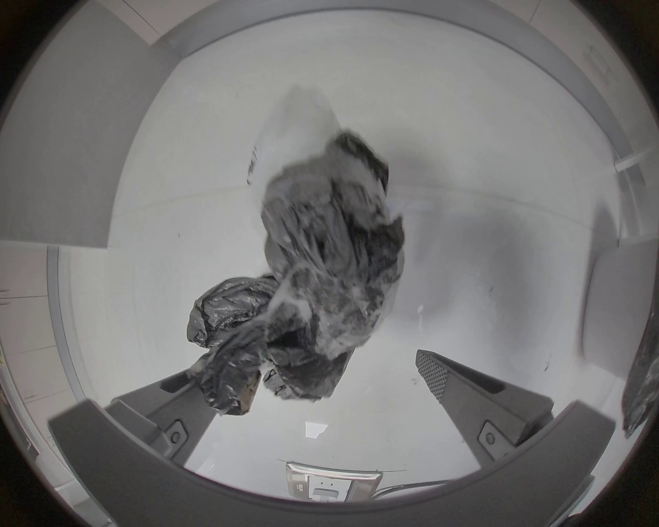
**Question:** what is distance of pixel (327, 402) to the camera
[cm] Digits only.
**Answer:** 15.0

**Question:** What is the distance between the camera and pixel (262, 265) in cm? Digits only.
**Answer:** 17.0

**Question:** Length of the straight line joining pixel (327, 402) and pixel (262, 265) in cm? Digits only.
**Answer:** 15.2

